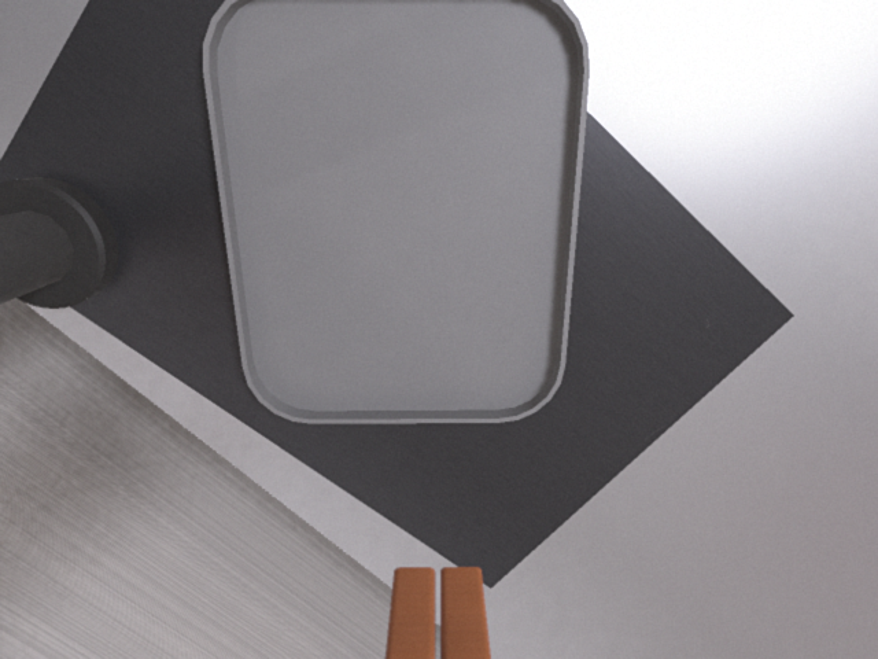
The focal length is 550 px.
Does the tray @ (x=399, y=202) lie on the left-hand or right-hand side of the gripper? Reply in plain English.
To bring the tool in line with the tray @ (x=399, y=202), nudge it left.
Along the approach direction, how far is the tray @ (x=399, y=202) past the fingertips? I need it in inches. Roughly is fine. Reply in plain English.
The gripper's remaining advance to be level with the tray @ (x=399, y=202) is 12 in.
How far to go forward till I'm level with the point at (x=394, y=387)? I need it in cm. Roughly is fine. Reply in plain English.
Depth-wise, along the approach, the point at (x=394, y=387) lies in front of the fingers by 31 cm.
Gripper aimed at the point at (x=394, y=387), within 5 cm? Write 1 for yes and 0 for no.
0
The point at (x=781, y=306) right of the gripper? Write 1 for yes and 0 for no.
1
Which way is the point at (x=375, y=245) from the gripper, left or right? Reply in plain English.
To center on the point at (x=375, y=245), the arm must translate left.
